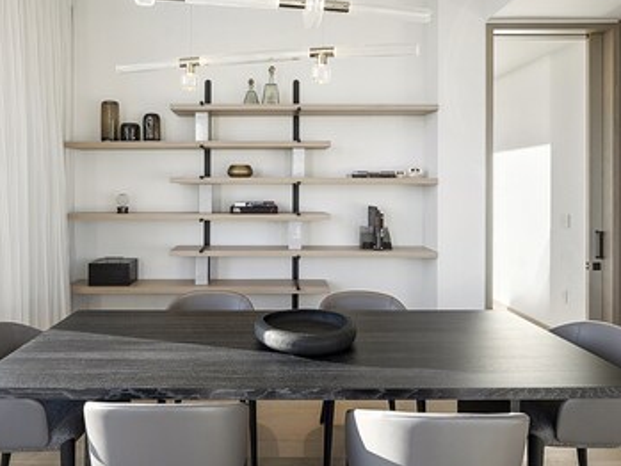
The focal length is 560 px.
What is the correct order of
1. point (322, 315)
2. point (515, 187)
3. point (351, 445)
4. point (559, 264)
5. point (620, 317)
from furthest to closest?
point (515, 187) → point (559, 264) → point (620, 317) → point (322, 315) → point (351, 445)

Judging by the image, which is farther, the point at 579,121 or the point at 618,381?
the point at 579,121

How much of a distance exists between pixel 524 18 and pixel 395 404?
2800 mm

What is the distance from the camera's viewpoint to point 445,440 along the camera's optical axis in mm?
1625

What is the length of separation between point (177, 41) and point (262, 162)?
1165 millimetres

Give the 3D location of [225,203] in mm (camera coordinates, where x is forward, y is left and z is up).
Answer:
(4310, 671, 237)

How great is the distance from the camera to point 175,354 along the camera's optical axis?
2.09 m

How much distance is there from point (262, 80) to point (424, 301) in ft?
6.89

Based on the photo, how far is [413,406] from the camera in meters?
3.57

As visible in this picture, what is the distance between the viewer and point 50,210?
12.2 feet

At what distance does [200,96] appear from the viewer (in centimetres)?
417

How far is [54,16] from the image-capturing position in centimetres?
368

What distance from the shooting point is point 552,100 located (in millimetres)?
5189

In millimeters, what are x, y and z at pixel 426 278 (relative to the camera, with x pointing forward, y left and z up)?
(4335, -867, -329)

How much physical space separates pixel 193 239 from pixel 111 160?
2.92 ft

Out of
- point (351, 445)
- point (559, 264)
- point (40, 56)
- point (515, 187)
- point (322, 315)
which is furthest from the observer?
point (515, 187)

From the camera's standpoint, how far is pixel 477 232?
4100mm

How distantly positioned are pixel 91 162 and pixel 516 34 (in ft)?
11.1

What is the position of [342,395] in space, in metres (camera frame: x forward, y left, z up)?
(1.78, -0.09, -0.49)

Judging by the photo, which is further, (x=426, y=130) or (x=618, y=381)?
(x=426, y=130)

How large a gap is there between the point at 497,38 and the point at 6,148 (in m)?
3.92

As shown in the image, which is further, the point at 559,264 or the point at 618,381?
the point at 559,264

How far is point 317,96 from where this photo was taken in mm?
4298
